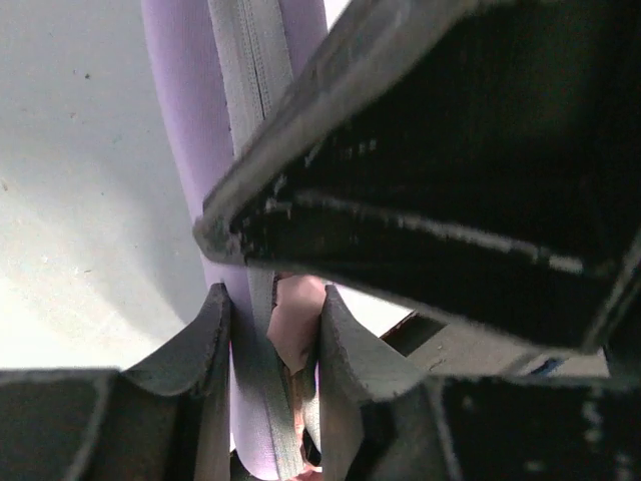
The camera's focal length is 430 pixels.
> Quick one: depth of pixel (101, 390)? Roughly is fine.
4 centimeters
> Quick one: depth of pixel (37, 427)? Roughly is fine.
3 centimeters
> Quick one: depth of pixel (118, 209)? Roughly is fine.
18 centimeters
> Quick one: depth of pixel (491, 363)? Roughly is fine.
23 centimeters
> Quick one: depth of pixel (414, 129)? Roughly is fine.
6 centimeters
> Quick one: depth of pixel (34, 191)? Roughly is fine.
17 centimeters
